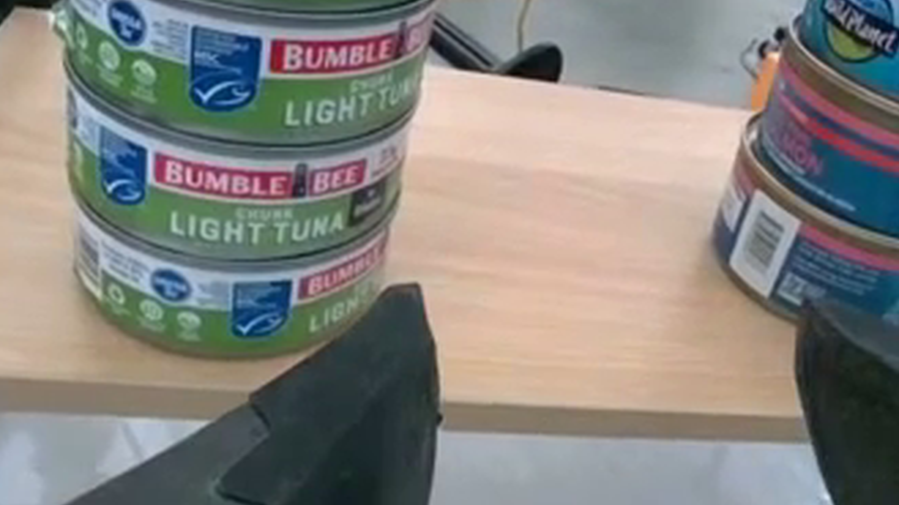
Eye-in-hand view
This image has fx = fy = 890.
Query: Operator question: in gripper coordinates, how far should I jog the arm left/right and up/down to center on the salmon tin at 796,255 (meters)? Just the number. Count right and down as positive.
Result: 0.069, 0.066
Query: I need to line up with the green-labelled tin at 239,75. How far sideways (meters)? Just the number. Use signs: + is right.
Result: -0.071
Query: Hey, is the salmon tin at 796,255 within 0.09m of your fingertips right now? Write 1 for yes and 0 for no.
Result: 0
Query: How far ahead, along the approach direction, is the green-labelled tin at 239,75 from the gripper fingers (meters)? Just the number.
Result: 0.072
